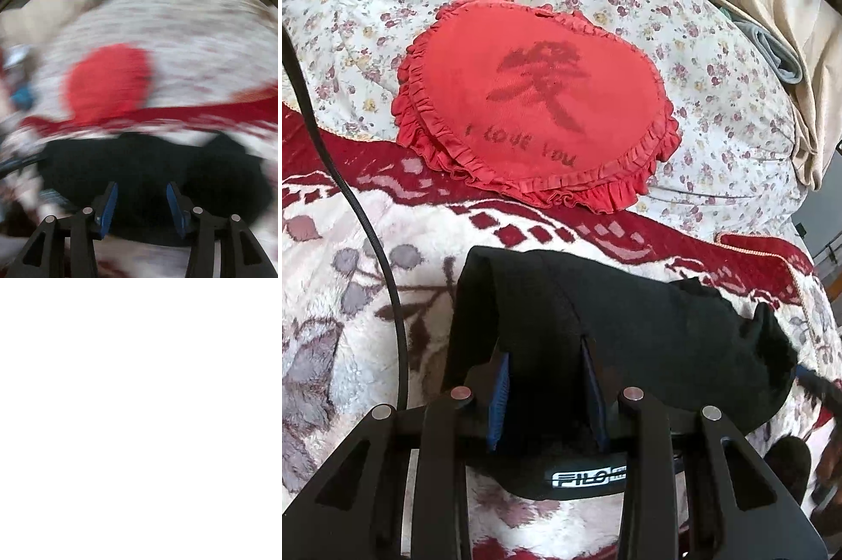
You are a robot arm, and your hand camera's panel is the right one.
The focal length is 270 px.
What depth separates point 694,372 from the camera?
0.604 ft

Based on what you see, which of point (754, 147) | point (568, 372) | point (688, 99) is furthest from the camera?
point (754, 147)

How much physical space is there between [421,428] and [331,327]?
129 mm

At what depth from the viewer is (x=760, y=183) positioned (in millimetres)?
555

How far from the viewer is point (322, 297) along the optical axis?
0.422ft

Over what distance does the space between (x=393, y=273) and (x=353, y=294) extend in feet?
0.120

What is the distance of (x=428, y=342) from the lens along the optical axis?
0.159 m

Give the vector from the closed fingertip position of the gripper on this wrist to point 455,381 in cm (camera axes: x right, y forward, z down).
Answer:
(-5.1, 0.3, 2.1)

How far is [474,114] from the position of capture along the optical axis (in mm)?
245

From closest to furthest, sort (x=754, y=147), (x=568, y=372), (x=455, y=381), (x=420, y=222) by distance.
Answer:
(x=568, y=372) < (x=455, y=381) < (x=420, y=222) < (x=754, y=147)

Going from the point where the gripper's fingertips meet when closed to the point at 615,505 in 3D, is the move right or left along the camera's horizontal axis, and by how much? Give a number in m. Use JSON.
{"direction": "right", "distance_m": 0.055}

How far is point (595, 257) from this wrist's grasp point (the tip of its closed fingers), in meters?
0.176

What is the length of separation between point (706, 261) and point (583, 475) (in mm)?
422

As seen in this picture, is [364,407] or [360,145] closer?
[364,407]

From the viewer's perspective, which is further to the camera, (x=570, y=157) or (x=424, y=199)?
(x=570, y=157)

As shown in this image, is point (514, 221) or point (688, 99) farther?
point (688, 99)

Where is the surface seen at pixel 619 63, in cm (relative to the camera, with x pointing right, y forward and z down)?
(8.7, 27.4, -30.0)

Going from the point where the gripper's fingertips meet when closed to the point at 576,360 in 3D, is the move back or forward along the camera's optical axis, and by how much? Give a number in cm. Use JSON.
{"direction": "back", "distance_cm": 1.8}

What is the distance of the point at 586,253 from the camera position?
0.931 ft

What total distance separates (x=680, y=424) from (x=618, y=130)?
1.134ft

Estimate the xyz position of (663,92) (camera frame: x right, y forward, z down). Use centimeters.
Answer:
(16.6, 32.2, -29.4)

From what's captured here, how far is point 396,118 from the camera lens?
26.5cm

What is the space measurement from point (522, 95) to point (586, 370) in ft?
0.961

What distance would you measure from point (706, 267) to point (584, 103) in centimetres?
32.8

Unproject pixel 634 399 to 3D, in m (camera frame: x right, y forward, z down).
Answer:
(0.023, 0.075, 0.037)

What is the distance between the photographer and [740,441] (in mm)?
54

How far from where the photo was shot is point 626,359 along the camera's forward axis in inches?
6.66
